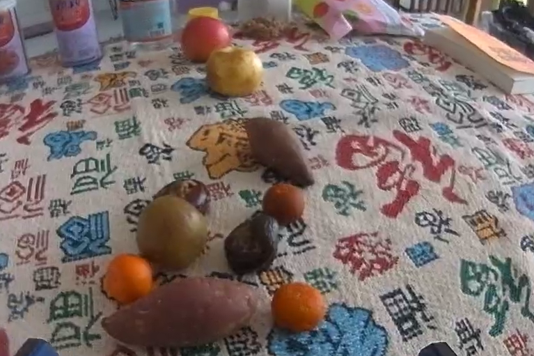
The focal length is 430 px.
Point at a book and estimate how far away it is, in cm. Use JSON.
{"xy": [491, 52], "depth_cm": 53.4}
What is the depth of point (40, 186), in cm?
37.8
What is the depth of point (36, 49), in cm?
212.9
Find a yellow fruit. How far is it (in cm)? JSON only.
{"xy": [233, 70], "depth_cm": 45.4}
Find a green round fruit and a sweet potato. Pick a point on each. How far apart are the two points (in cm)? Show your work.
Green round fruit: at (173, 230), depth ≈ 27.9 cm
Sweet potato: at (182, 310), depth ≈ 23.9 cm
Offset in the image plane ≈ 4.5 cm
Depth offset = 27.9 − 23.9 = 4.0 cm
Straight-line distance = √(offset in the image plane² + depth offset²) = √(4.5² + 4.0²) = 6.0 cm
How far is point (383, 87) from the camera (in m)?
0.50
